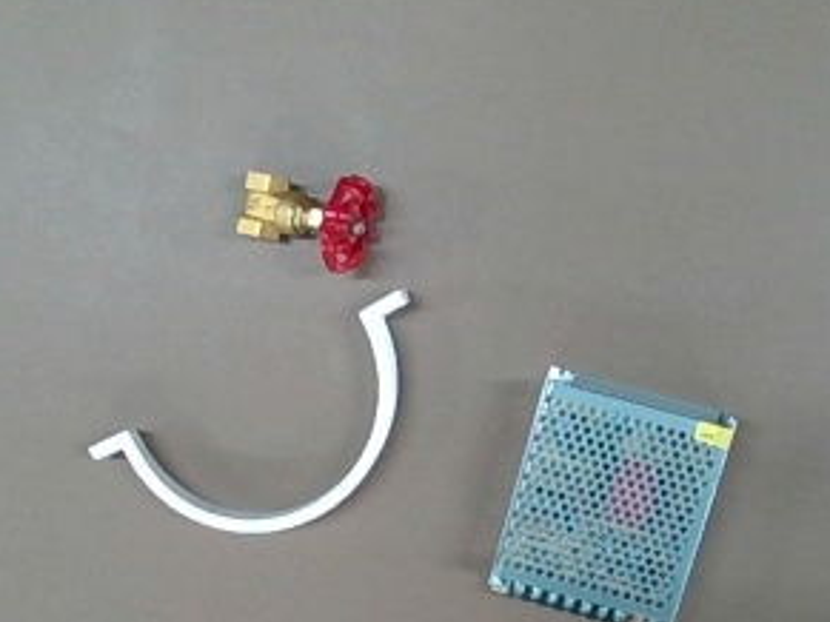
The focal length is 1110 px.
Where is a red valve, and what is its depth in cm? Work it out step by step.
Pixel: (349, 218)
Endpoints: (342, 271), (356, 175)
Span in the image = √((356 − 342)² + (271 − 175)²) = 97 px
True span ≈ 5.0 cm
Distance from the camera = focal length × true span ÷ span in the image = 1110 × 5.0 ÷ 97 = 57.2 cm
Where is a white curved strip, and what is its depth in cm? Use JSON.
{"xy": [235, 520], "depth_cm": 62.4}
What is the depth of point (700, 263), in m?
0.597
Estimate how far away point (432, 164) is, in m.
0.604
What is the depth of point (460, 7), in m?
0.589
